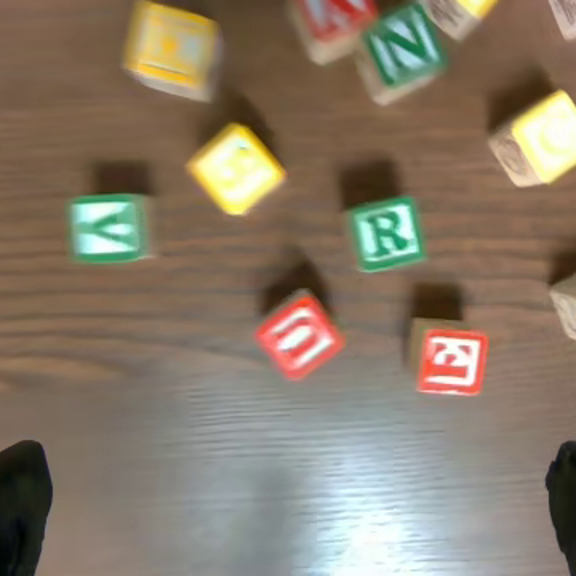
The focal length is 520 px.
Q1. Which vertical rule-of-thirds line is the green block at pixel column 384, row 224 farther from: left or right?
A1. Left

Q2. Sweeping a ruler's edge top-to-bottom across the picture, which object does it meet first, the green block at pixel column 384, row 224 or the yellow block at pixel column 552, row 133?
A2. The yellow block

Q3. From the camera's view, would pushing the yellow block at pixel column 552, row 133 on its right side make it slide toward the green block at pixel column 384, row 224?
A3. Yes

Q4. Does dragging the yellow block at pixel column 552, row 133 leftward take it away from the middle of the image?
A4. No

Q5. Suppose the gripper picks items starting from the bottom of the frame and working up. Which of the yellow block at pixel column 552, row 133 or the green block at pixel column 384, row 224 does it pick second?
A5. The yellow block

